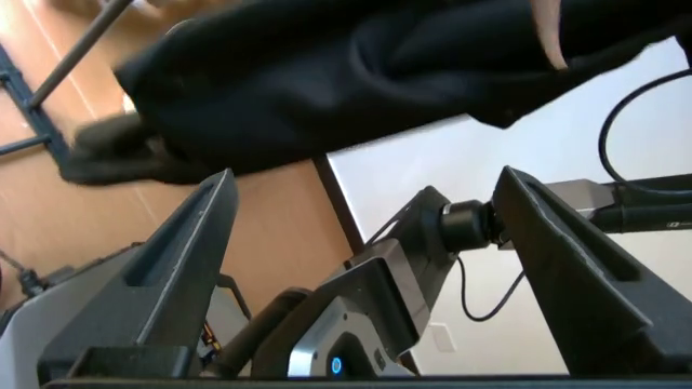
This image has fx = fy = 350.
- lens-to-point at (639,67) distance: 1059 millimetres
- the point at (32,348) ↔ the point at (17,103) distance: 624 millimetres
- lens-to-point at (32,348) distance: 619 millimetres
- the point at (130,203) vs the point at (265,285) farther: The point at (265,285)
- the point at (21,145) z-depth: 864 millimetres
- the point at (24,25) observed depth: 924 millimetres
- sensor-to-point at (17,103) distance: 873 millimetres
